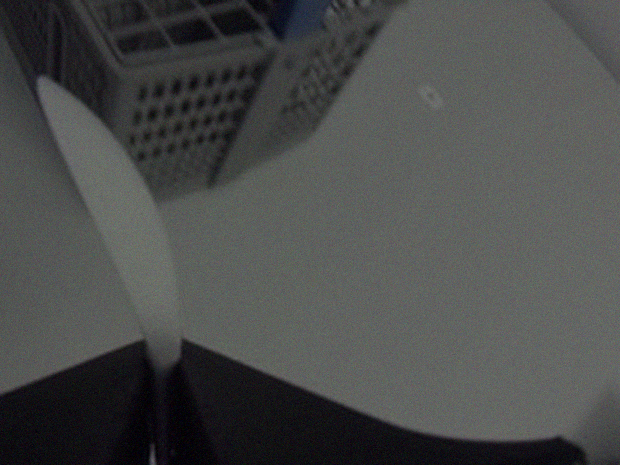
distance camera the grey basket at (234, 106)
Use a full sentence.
The grey basket at (234, 106) appears at a camera distance of 24.7 centimeters.

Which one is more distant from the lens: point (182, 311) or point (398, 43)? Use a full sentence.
Of point (182, 311) and point (398, 43), the one with the larger depth is point (398, 43).

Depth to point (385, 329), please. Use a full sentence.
The picture puts point (385, 329) at a depth of 31.9 centimeters.

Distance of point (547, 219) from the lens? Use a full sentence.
The camera depth at point (547, 219) is 41.1 centimeters.

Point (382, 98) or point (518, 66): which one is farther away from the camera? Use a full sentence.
In this photo, of point (382, 98) and point (518, 66), the more distant one is point (518, 66).

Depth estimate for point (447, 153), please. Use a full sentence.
Point (447, 153) has a depth from the camera of 39.7 centimeters.

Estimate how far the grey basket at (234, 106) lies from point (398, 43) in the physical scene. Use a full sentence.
The distance separating point (398, 43) and the grey basket at (234, 106) is roughly 22.7 centimeters.

